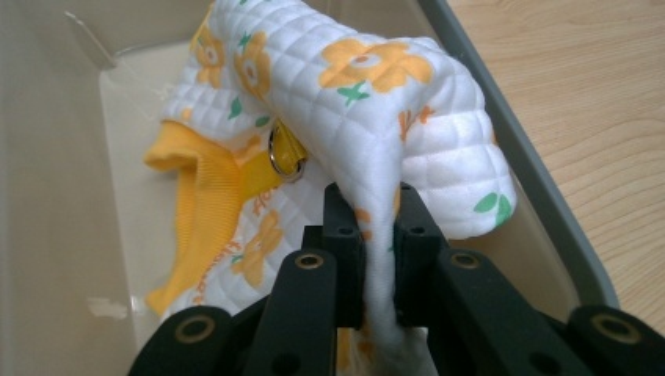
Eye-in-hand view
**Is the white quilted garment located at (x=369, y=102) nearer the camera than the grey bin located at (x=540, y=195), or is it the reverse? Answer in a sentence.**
Of the white quilted garment located at (x=369, y=102) and the grey bin located at (x=540, y=195), the camera is closer to the white quilted garment.

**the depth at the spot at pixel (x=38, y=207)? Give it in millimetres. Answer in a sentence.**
Along the camera's viewing axis, the spot at pixel (x=38, y=207) is 133 mm out.

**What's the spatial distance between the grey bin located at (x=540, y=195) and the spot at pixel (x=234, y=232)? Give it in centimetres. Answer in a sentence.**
The segment joining the grey bin located at (x=540, y=195) and the spot at pixel (x=234, y=232) has a length of 13.8 cm.

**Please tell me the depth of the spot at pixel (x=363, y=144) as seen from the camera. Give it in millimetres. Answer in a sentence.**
The distance between the lens and the spot at pixel (x=363, y=144) is 88 mm.

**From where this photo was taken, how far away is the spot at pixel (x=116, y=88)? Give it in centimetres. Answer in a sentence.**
The spot at pixel (x=116, y=88) appears at a camera distance of 21.9 cm.

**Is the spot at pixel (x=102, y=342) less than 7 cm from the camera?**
no

